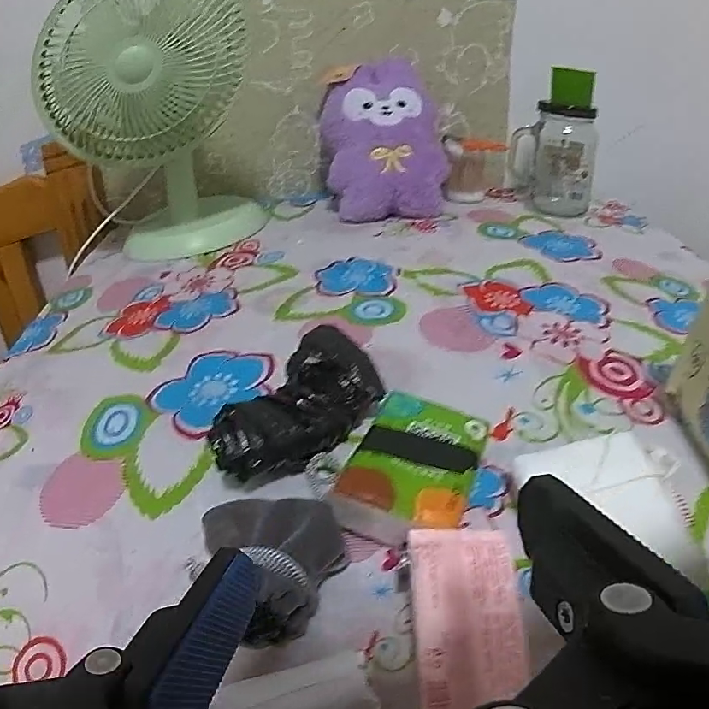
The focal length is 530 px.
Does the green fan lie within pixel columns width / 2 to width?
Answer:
no
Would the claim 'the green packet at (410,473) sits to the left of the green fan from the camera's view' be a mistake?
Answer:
yes
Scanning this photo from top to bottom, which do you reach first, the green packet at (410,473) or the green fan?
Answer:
the green fan
